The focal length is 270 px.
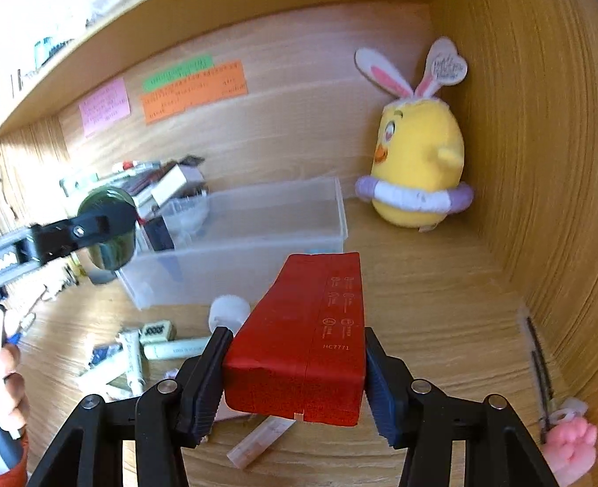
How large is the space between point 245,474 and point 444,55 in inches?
19.01

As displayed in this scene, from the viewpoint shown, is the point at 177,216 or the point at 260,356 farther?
the point at 177,216

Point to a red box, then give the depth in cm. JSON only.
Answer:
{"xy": [310, 327], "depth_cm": 10.7}

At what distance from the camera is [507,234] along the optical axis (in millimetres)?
240

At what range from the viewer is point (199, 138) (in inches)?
17.45

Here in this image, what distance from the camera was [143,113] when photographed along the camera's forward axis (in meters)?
0.417

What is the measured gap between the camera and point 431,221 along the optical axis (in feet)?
1.038

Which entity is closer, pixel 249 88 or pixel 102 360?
pixel 102 360

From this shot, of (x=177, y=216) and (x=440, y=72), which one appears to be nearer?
(x=440, y=72)

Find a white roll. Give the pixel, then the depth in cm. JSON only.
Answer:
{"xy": [229, 312], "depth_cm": 22.1}

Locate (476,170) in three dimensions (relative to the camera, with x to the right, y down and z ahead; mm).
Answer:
(235, -102, 297)

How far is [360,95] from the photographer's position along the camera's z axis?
38.3 centimetres

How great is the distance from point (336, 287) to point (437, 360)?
120mm

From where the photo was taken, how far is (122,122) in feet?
1.395

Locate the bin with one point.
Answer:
(253, 239)

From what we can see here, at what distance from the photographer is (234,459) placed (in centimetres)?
13.0

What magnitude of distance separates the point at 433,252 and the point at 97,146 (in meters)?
0.661

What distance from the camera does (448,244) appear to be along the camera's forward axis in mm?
313

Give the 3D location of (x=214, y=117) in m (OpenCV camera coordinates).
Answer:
(-0.144, -0.222, 0.422)

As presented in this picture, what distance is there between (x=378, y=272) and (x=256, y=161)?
0.293m
